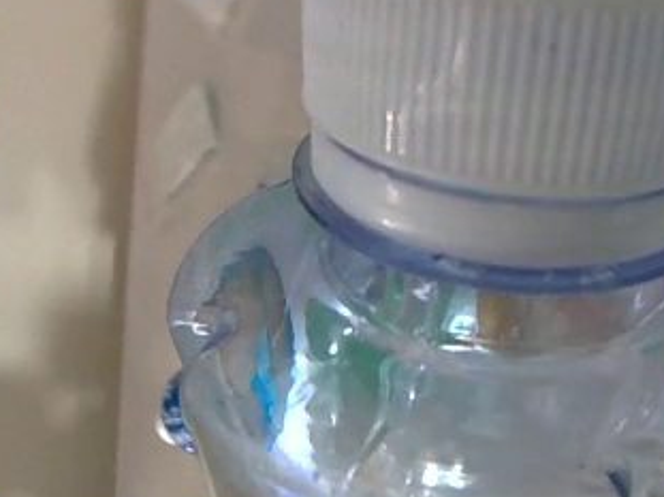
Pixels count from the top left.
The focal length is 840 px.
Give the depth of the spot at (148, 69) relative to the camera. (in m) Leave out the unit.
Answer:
0.817
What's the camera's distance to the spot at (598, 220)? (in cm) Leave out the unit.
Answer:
7.6
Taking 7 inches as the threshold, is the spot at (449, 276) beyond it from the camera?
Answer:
No
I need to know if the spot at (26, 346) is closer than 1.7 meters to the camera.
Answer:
Yes
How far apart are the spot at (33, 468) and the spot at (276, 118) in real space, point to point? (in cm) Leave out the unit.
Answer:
39.9
